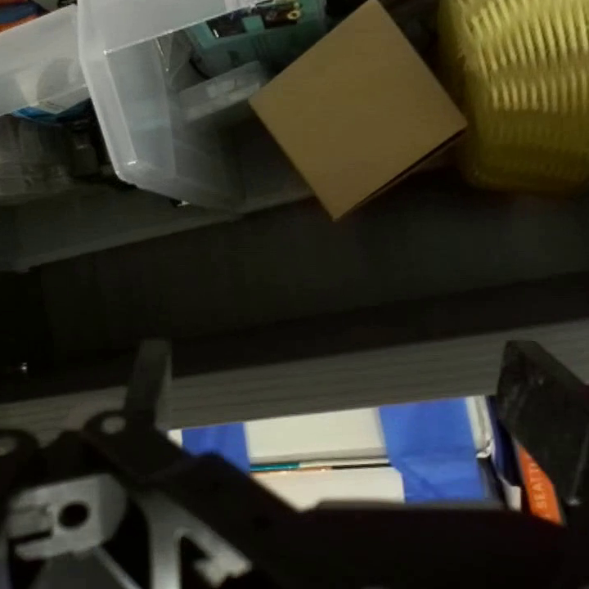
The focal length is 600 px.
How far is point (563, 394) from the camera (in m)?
0.132
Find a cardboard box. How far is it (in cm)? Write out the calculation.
Location: (360, 115)
Endpoints: (290, 159), (422, 62)
Span in pixels = √((422 - 290)² + (159 - 62)²) = 164 px
True span ≈ 9.8 cm
Distance from the camera = focal length · true span / span in pixels = 600 · 9.8 / 164 = 35.9 cm
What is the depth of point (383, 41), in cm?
37.2
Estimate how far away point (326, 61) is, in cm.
38.1
